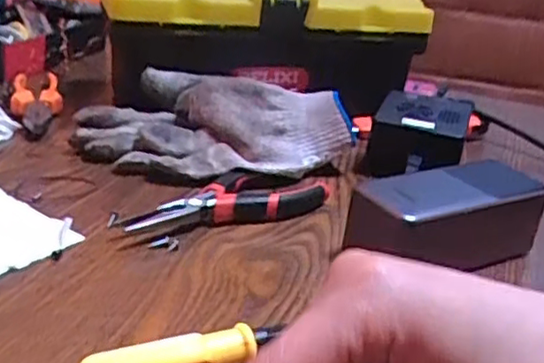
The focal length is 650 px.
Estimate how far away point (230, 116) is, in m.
0.504
